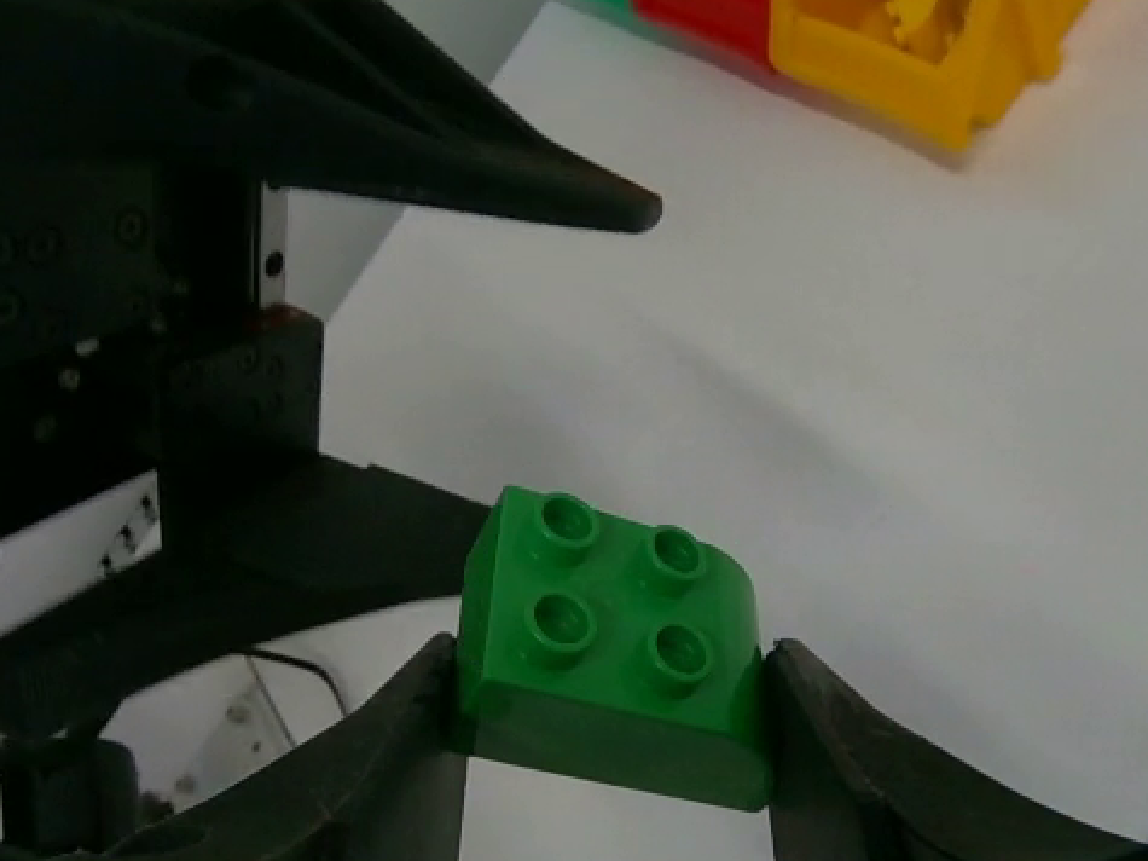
The green brick at (610, 661) measures four centimetres across.
The green brick at (610, 661) appears at a camera distance of twelve centimetres.
The distance between the lens and the yellow container at (926, 27) is forty-two centimetres.
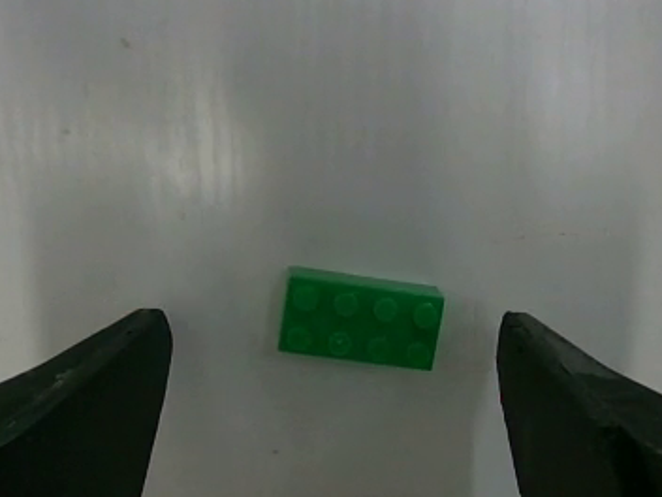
The green brick at (339, 315) appears at a camera distance of fifteen centimetres.
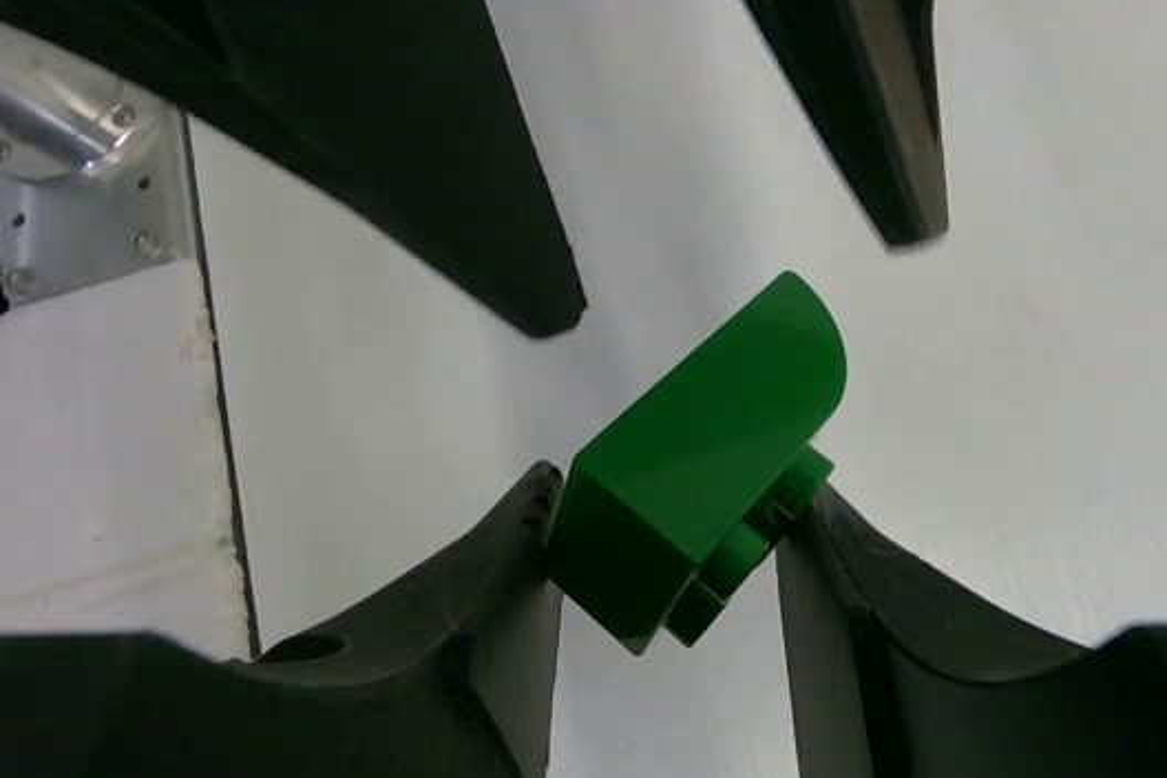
The green lego at (688, 489) appears at a camera distance of ten centimetres.
